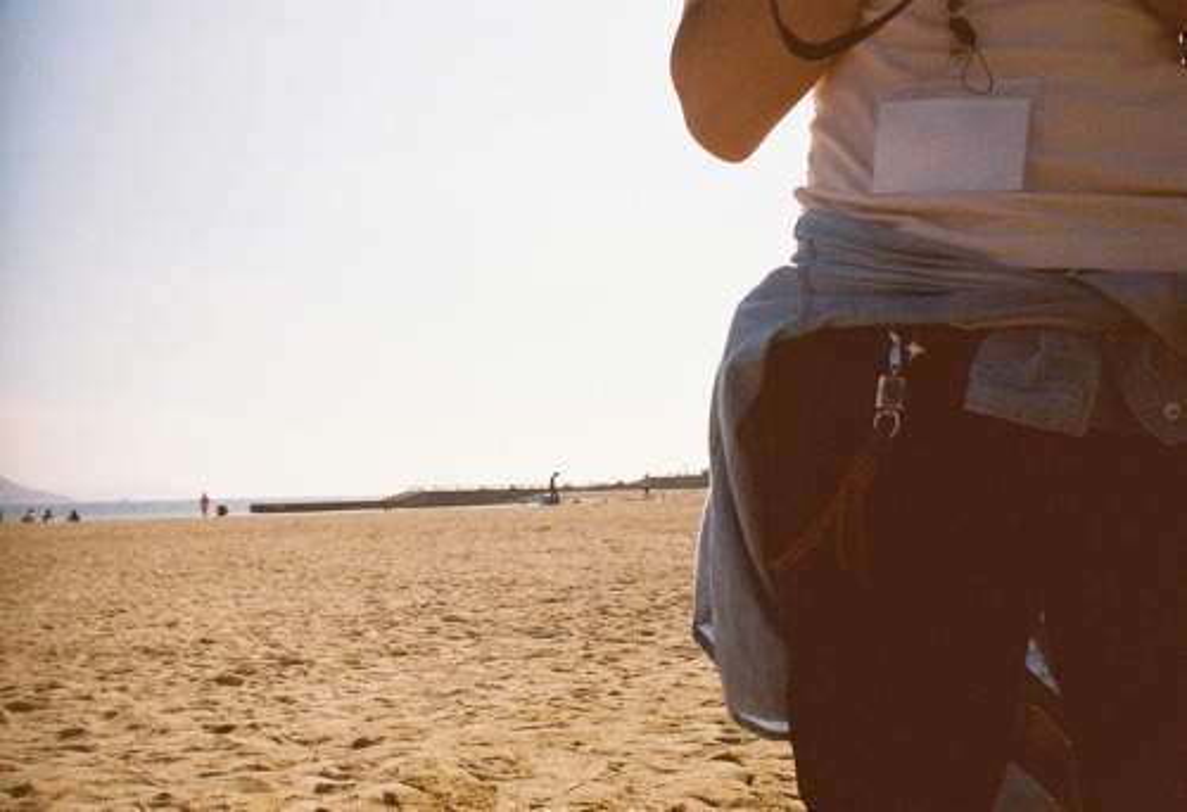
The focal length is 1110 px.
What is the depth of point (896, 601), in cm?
78.0
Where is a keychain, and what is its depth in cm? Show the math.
Pixel: (858, 478)
Edge pixels: (789, 571), (915, 340)
Apparent size = sqrt((915 - 789)^2 + (571 - 340)^2) = 263 px
Actual size ≈ 18.5 cm
Depth = focal length * actual size / apparent size = 1110 * 18.5 / 263 = 78.1 cm
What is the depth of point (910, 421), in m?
0.789
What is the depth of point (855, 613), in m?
0.787
